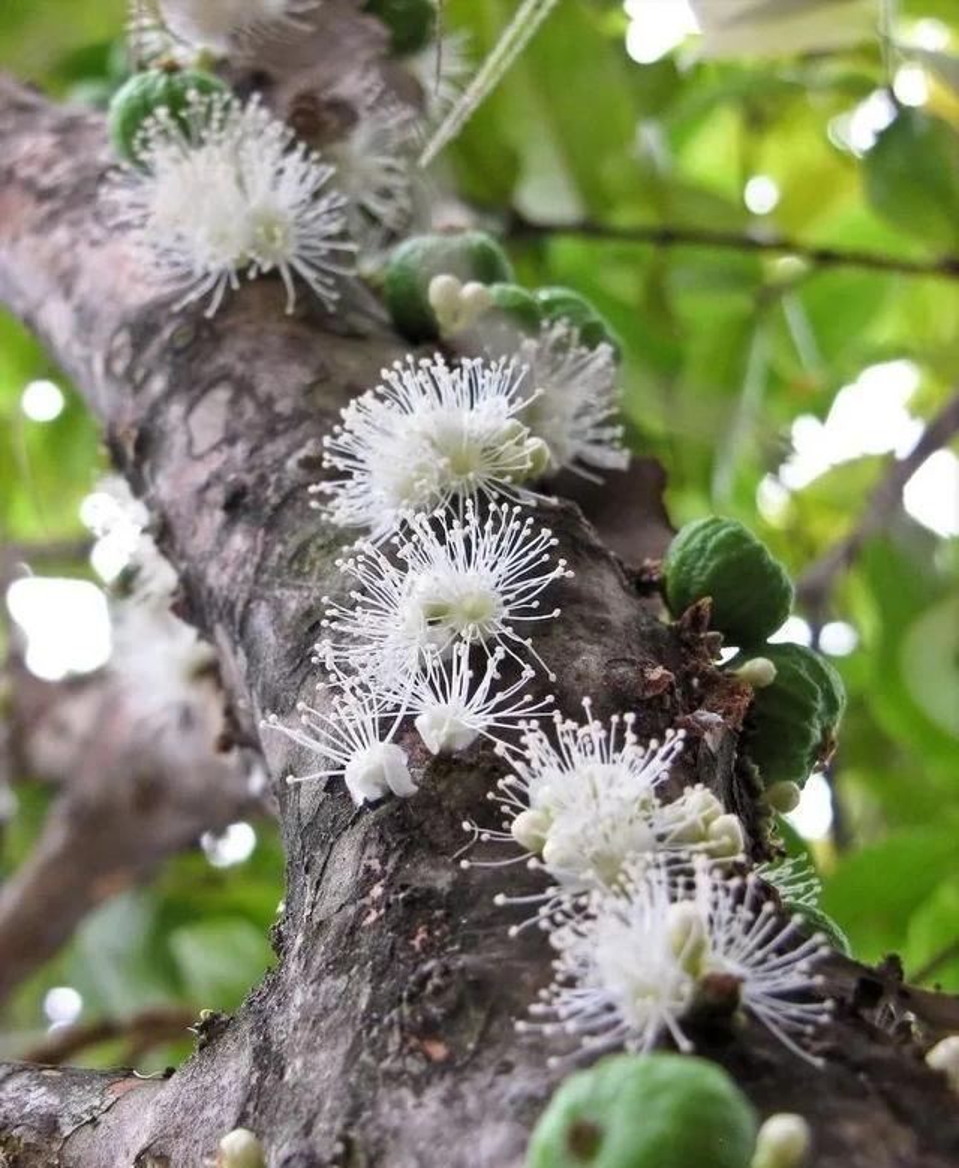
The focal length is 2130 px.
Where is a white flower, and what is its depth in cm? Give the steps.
Pixel: (678, 959)
Edge pixels: (555, 962), (818, 959)
Span in the image = √((818 − 555)² + (962 − 959)²) = 263 px
Actual span ≈ 2.2 cm
Distance from the camera = focal length × actual span ÷ span in the image = 2130 × 2.2 ÷ 263 = 17.8 cm
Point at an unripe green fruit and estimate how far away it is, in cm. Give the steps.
Pixel: (794, 715)
Edge pixels: (778, 782), (809, 649)
Span in the image = √((809 − 778)² + (782 − 649)²) = 137 px
Actual span ≈ 1.5 cm
Distance from the camera = focal length × actual span ÷ span in the image = 2130 × 1.5 ÷ 137 = 23.3 cm
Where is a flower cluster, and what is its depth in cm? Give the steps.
Pixel: (646, 896)
Edge pixels: (523, 734), (802, 1051)
Span in the image = √((802 − 523)² + (1051 − 734)²) = 422 px
Actual span ≈ 3.6 cm
Distance from the camera = focal length × actual span ÷ span in the image = 2130 × 3.6 ÷ 422 = 18.2 cm
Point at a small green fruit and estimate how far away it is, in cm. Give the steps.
Pixel: (646, 1117)
Edge pixels: (538, 1123), (751, 1111)
Span in the image = √((751 − 538)² + (1123 − 1111)²) = 213 px
Actual span ≈ 1.6 cm
Distance from the camera = focal length × actual span ÷ span in the image = 2130 × 1.6 ÷ 213 = 16.0 cm
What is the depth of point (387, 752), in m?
0.201
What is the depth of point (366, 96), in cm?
30.3
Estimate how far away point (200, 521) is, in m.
0.256
